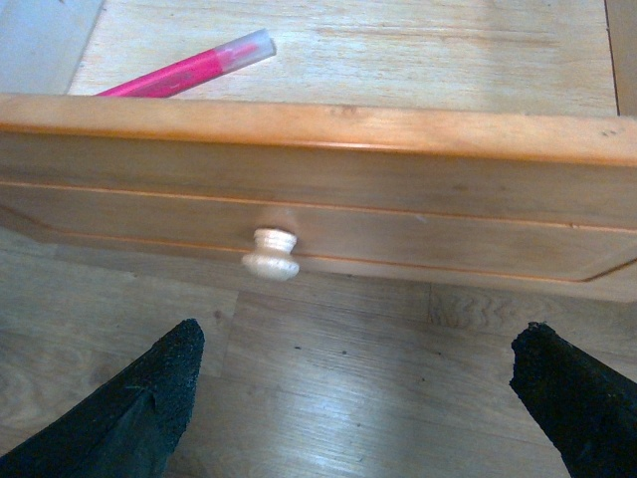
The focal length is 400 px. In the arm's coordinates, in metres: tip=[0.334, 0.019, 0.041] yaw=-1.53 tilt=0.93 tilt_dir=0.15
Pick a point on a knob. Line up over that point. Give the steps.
Knob: pixel (270, 255)
Going straight down, the gripper lands at: (369, 394)
Gap right in the picture ≈ -0.035 m
Gap up in the picture ≈ 0.041 m
Picture right, in the arm's axes = (cos(yaw), sin(yaw)) = (cos(-1.53), sin(-1.53)) = (0.041, -0.999)
Picture up, in the arm's axes = (-sin(yaw), cos(yaw)) = (0.999, 0.041)
Move = gap right × picture right + gap up × picture up = -0.035 × (0.041, -0.999) + 0.041 × (0.999, 0.041) = (0.040, 0.037) m
New position = tip + move = (0.334, 0.019) + (0.040, 0.037) = (0.374, 0.056) m
Distance to move = √(0.040² + 0.037²) = 0.054 m
Already lined up (within 0.02 m)? 0.054 ≥ 0.02, so no
